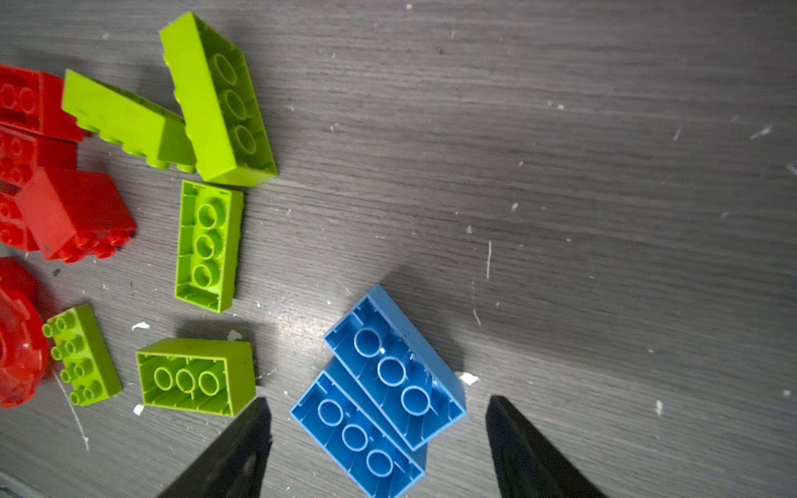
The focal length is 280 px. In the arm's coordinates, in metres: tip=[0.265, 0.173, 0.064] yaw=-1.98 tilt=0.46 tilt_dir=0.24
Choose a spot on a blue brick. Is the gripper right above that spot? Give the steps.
Blue brick: at (399, 370)
Going straight down, the gripper lands at: (398, 364)
Error right in the image ≈ 0.000 m
Error up in the image ≈ -0.004 m
Image right, in the arm's axes = (cos(yaw), sin(yaw)) = (cos(-1.98), sin(-1.98)) = (-0.398, -0.917)
Image up, in the arm's axes = (-sin(yaw), cos(yaw)) = (0.917, -0.398)
Move = error right × image right + error up × image up = 0.000 × (-0.398, -0.917) + (-0.004) × (0.917, -0.398) = (-0.004, 0.002) m
Goal = tip + move = (0.265, 0.173) + (-0.004, 0.002) = (0.261, 0.175) m
Distance to move = √((-0.004)² + 0.002²) = 0.004 m
Lined up (within 0.02 m)? 0.004 < 0.02, so yes
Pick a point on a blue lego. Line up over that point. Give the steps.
Blue lego: at (336, 412)
Going straight down, the gripper lands at: (398, 364)
Error right in the image ≈ -0.033 m
Error up in the image ≈ -0.030 m
Image right, in the arm's axes = (cos(yaw), sin(yaw)) = (cos(-1.98), sin(-1.98)) = (-0.398, -0.917)
Image up, in the arm's axes = (-sin(yaw), cos(yaw)) = (0.917, -0.398)
Move = error right × image right + error up × image up = -0.033 × (-0.398, -0.917) + (-0.030) × (0.917, -0.398) = (-0.014, 0.042) m
Goal = tip + move = (0.265, 0.173) + (-0.014, 0.042) = (0.251, 0.215) m
Distance to move = √((-0.014)² + 0.042²) = 0.044 m
Lined up before the move (within 0.02 m)? 0.044 ≥ 0.02, so no
